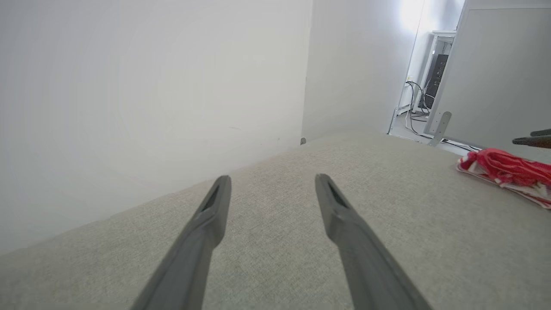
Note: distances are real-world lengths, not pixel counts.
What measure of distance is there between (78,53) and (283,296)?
394mm

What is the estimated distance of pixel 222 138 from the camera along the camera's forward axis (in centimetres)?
50.7

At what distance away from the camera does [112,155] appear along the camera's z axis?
36.4 centimetres

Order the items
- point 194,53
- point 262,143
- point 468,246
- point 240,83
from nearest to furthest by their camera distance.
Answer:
point 468,246 → point 194,53 → point 240,83 → point 262,143

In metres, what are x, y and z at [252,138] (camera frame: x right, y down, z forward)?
(-0.062, -0.022, 0.570)

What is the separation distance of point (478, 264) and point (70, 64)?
0.535 metres

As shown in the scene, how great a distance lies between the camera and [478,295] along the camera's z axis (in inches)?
6.49

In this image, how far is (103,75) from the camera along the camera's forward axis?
0.318 meters

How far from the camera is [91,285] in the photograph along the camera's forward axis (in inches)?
6.85

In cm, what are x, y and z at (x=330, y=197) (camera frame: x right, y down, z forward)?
(2.2, 2.1, 8.7)

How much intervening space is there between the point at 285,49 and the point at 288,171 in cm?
34.8

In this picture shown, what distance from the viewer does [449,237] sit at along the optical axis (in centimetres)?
21.7

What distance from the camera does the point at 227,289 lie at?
169 millimetres

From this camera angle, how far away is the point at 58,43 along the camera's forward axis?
10.60 inches

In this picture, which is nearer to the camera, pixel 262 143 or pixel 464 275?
pixel 464 275

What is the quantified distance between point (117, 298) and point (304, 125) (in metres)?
0.621

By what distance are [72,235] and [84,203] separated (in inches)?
6.32

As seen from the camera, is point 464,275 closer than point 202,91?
Yes

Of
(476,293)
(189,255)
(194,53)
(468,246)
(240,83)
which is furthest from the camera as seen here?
(240,83)

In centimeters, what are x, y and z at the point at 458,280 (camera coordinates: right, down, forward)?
(15.8, 11.6, 17.6)

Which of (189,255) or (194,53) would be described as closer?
(189,255)

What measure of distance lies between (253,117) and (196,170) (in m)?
0.189

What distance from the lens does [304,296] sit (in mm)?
163
